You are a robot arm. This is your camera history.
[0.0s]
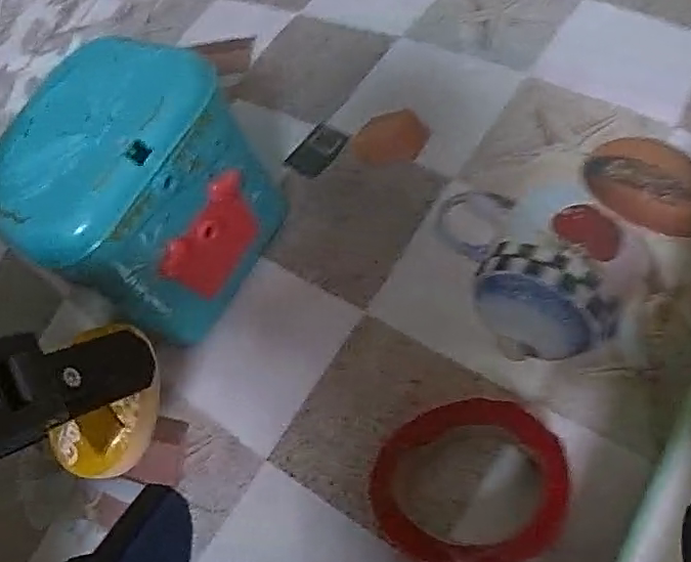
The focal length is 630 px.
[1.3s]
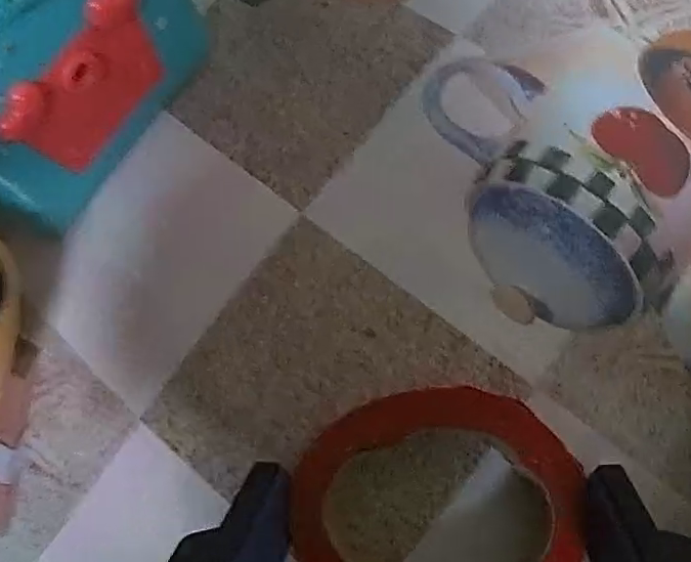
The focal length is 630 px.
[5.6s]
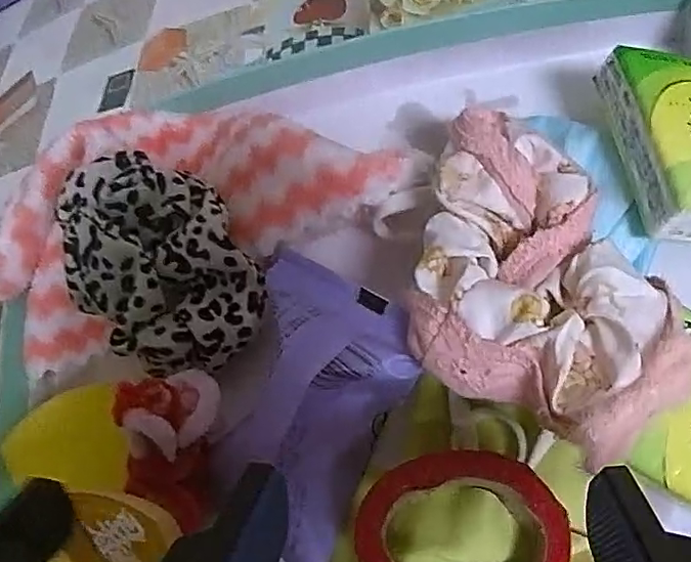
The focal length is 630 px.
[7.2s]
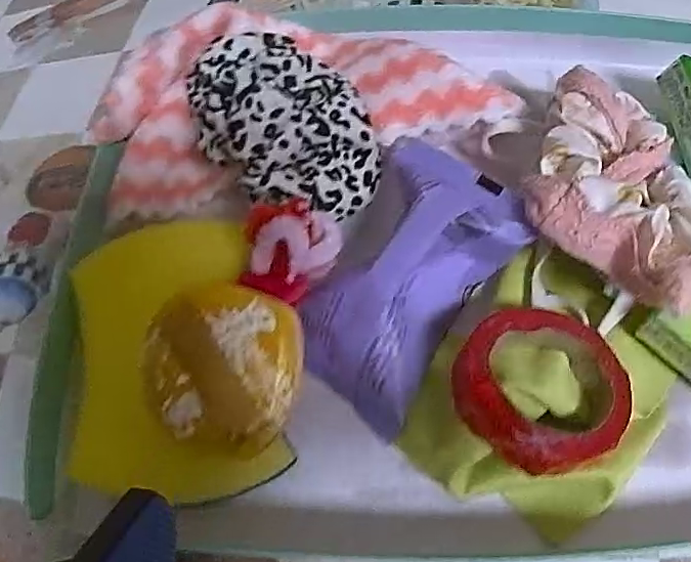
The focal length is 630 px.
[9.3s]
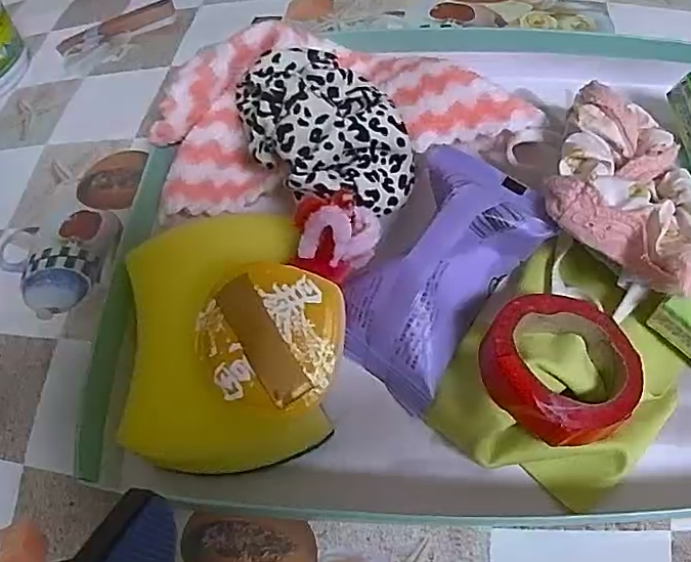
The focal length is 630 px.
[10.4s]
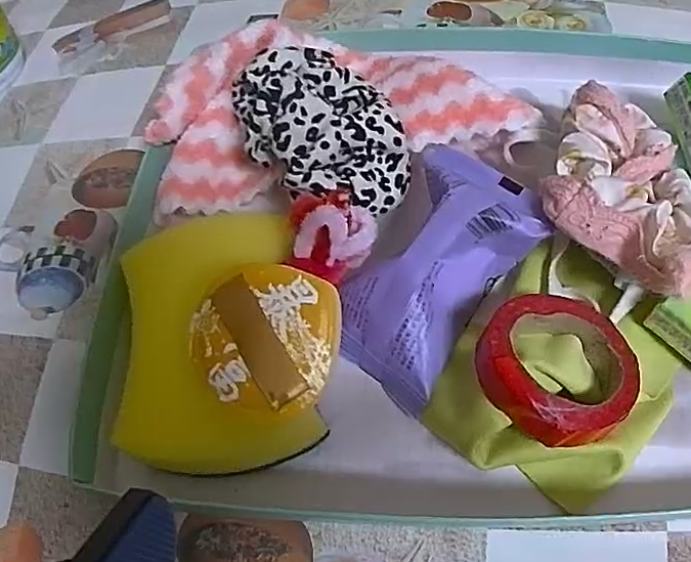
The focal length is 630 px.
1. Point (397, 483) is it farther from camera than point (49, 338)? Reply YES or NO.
NO
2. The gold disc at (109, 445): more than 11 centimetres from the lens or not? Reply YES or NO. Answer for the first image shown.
YES
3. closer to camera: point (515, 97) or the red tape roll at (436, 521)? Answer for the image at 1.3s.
the red tape roll at (436, 521)
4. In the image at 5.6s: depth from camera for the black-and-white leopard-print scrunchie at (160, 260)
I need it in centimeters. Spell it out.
twenty centimetres
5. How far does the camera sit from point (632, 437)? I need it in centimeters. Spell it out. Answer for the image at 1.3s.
twelve centimetres
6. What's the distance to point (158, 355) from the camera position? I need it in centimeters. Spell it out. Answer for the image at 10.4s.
twenty-two centimetres
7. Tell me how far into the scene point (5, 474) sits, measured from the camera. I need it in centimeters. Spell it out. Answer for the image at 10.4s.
twenty-four centimetres
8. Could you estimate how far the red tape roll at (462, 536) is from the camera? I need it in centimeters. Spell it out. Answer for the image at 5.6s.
sixteen centimetres
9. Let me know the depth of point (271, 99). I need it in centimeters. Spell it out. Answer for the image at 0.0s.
twenty-nine centimetres
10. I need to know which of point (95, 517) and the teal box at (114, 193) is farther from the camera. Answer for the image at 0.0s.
point (95, 517)
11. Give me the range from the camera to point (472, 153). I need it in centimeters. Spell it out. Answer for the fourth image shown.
twenty-three centimetres
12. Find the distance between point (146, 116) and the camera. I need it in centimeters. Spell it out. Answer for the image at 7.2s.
twenty-six centimetres
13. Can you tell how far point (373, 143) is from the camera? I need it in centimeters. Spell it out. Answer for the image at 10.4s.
twenty-five centimetres
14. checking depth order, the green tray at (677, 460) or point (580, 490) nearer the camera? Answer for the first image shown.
the green tray at (677, 460)
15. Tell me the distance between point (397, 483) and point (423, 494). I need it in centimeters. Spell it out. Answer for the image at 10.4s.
one centimetre
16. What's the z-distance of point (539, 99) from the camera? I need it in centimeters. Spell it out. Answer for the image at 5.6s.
twenty-two centimetres
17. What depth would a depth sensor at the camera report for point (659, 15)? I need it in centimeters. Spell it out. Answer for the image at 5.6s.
twenty-one centimetres
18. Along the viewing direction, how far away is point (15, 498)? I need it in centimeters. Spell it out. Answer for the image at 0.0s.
twenty-three centimetres
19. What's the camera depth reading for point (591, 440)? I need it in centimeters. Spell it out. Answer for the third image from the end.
seventeen centimetres
